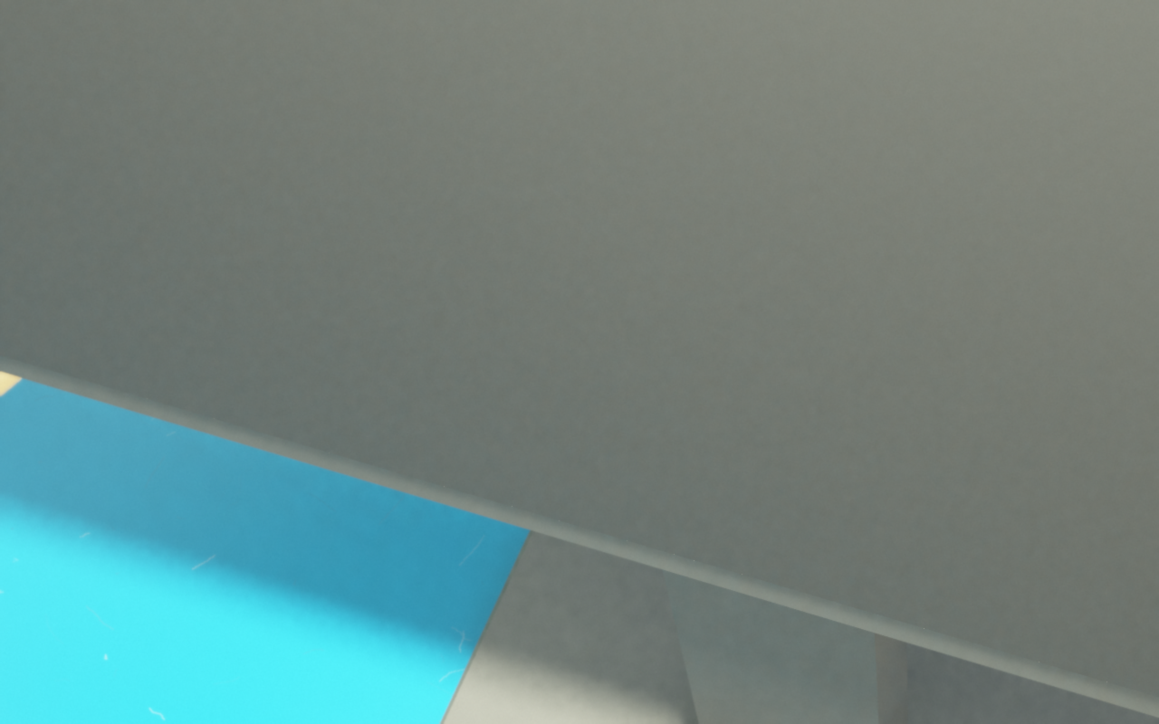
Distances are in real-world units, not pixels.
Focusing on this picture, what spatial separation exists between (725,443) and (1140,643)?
94mm

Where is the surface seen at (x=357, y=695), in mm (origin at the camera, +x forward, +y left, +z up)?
(615, 71, -107)

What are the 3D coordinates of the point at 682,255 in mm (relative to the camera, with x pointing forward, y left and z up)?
(340, -18, 19)

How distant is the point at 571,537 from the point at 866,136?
0.622 feet

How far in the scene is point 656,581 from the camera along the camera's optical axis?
24.04 inches

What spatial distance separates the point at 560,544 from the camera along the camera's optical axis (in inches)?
24.54

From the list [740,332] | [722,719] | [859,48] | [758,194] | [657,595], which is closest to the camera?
[859,48]

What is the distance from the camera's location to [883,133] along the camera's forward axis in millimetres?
291

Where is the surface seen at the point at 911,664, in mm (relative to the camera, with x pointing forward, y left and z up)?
(582, -101, -92)

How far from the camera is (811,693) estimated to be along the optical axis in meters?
0.51

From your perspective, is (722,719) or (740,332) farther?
(722,719)

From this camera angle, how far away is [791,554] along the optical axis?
0.42 metres

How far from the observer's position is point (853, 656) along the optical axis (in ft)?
1.56

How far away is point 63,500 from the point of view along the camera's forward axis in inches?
26.54

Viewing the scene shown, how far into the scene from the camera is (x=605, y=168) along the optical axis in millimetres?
328

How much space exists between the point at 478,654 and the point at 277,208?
0.838 ft

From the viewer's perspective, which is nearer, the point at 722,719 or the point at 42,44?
the point at 42,44

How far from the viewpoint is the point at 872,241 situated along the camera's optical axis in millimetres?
315

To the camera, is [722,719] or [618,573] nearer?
[722,719]

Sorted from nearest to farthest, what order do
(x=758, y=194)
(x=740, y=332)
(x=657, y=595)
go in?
(x=758, y=194)
(x=740, y=332)
(x=657, y=595)

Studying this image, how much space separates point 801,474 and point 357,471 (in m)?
0.14

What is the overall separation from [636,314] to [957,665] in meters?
0.26

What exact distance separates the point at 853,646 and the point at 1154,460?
0.15 m
